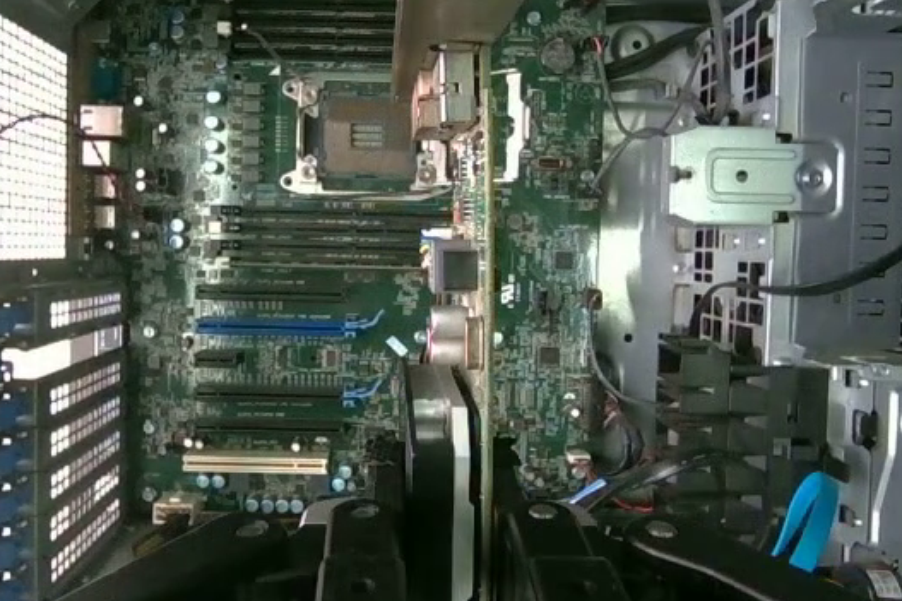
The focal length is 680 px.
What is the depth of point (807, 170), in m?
0.336
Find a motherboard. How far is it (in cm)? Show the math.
Position in the image: (290, 209)
Edge pixels: (129, 251), (594, 251)
Span in pixels = 594 - 129 = 465 px
Actual span ≈ 28.4 cm
Distance from the camera = focal length · actual span / span in pixels = 680 · 28.4 / 465 = 41.5 cm
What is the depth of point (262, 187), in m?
0.408
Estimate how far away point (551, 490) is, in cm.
41.6
